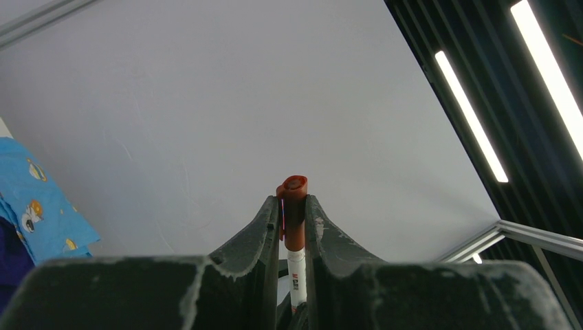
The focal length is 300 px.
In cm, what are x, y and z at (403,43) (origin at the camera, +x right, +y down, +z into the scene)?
(27.5, -31.5, 76.0)

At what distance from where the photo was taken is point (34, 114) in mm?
701

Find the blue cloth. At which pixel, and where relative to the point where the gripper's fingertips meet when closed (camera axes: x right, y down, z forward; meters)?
[34,199], offset (-0.488, 0.044, 0.399)

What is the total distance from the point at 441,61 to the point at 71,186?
2292mm

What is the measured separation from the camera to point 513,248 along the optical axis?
261.9 centimetres

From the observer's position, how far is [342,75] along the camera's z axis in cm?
75.1

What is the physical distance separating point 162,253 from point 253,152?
0.337 metres

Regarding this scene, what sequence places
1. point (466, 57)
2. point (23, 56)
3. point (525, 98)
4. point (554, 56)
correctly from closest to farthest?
point (23, 56) → point (554, 56) → point (525, 98) → point (466, 57)

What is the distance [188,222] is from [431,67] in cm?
220.3

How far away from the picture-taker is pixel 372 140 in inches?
30.00

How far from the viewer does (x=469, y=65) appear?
1.973 metres

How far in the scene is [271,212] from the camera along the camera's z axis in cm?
11.6

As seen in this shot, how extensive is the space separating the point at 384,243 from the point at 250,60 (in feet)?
1.904

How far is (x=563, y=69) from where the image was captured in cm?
149.1

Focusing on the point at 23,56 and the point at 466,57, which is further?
the point at 466,57

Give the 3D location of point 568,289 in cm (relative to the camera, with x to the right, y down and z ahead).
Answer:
(200.6, 90.6, 217.0)

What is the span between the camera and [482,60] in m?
1.854

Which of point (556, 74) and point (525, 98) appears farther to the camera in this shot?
point (525, 98)
